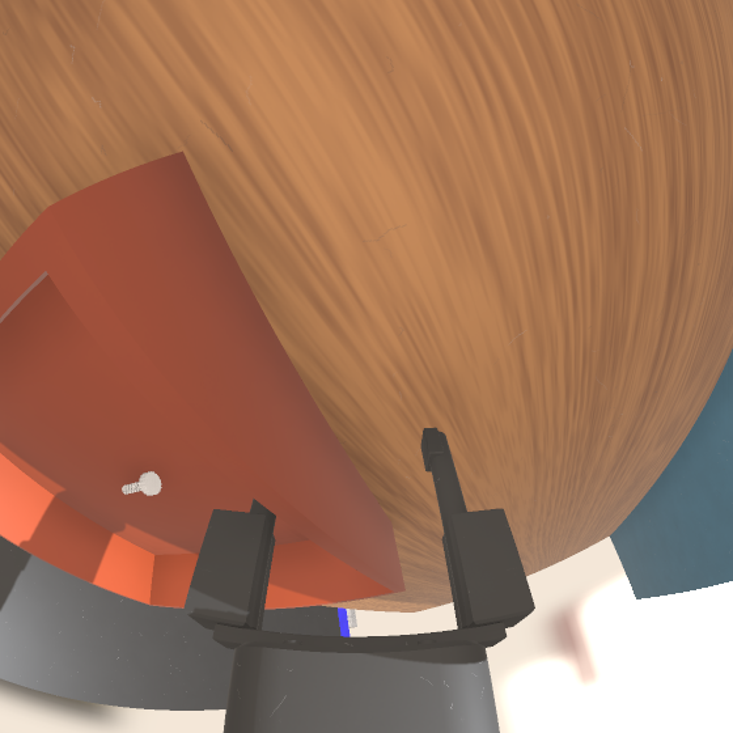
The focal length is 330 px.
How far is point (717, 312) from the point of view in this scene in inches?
6.20

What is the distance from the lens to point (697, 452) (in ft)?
1.001

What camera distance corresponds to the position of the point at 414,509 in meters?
0.252

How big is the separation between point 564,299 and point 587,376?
0.070 meters

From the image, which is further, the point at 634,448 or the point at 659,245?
the point at 634,448

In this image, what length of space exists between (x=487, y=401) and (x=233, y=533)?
137mm

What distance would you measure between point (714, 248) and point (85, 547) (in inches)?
21.03

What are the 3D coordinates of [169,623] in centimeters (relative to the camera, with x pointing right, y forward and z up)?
(-42.6, 48.1, -55.6)

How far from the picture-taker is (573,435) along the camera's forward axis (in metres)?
0.219

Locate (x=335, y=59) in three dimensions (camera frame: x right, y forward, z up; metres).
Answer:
(-0.008, 0.064, 0.084)

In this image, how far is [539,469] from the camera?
0.810 ft

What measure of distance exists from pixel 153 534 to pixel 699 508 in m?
0.732

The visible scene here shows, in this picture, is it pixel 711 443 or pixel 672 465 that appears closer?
pixel 711 443

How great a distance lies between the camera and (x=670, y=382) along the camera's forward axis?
0.675ft

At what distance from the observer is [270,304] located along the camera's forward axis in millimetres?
115

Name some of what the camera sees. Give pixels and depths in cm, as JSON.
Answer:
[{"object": "bin", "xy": [196, 373], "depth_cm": 6.3}, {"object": "bolt", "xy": [145, 484], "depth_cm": 15.8}]

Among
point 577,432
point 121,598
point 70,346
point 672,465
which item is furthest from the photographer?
point 121,598

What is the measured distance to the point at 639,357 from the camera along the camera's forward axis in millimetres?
172
